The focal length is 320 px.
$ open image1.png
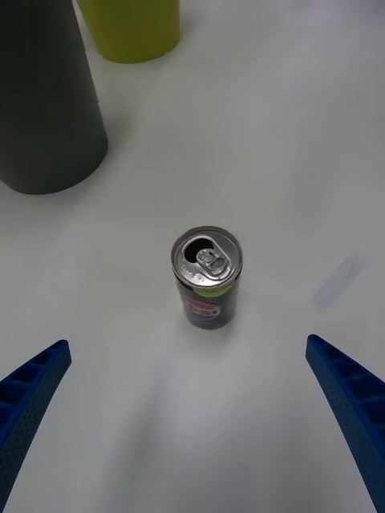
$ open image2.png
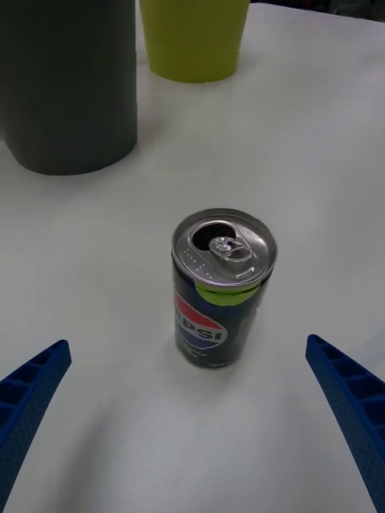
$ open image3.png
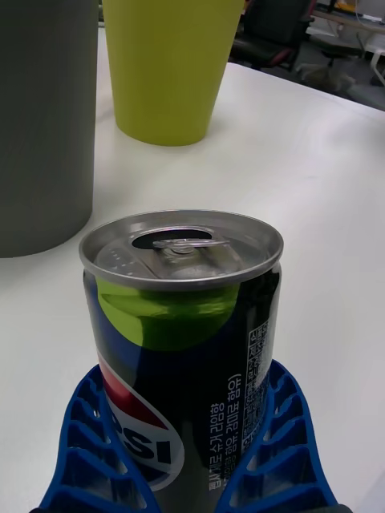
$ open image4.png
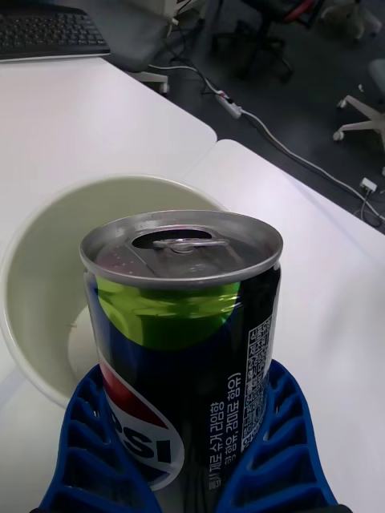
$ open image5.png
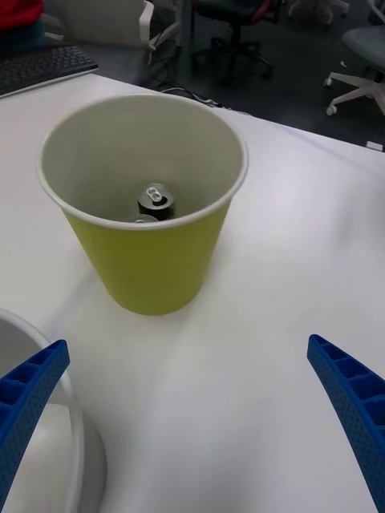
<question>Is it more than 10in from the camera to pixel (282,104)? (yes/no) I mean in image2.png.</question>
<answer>yes</answer>
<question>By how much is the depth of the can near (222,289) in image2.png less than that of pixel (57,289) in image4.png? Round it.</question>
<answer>7in</answer>
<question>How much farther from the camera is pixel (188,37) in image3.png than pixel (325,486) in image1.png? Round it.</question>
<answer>5in</answer>
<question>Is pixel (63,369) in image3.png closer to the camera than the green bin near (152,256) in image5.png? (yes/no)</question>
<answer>yes</answer>
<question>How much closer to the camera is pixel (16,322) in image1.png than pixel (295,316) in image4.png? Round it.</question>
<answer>8in</answer>
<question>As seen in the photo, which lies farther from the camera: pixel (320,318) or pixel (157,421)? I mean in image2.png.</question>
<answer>pixel (320,318)</answer>
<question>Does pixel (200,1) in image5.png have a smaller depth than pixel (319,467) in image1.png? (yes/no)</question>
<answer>no</answer>
